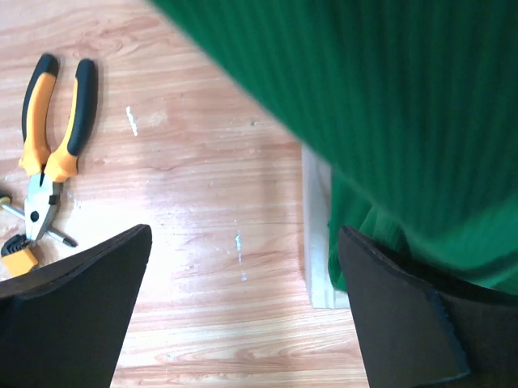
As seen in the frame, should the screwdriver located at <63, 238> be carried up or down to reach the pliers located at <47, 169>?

up

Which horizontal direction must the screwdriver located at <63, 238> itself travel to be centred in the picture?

right

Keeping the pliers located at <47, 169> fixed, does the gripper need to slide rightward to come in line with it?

No.

